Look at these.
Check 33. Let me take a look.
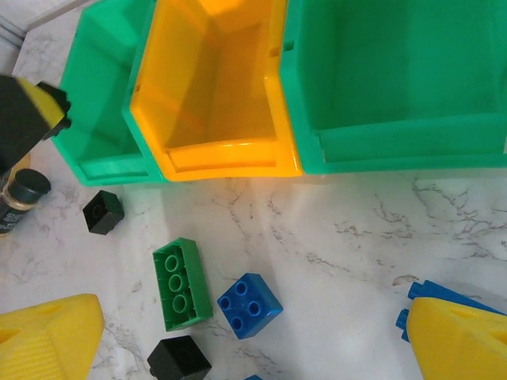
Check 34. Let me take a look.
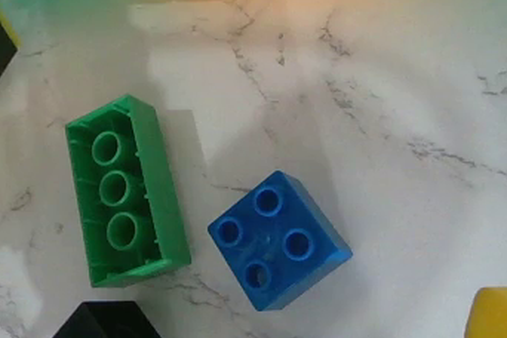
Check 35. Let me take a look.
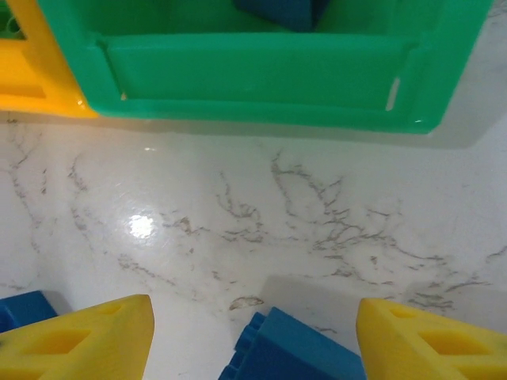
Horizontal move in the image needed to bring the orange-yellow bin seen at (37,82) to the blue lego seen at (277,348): right.
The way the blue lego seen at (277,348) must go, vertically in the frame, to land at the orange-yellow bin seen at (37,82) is up.
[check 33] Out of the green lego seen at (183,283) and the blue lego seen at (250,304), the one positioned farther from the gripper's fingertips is the green lego.
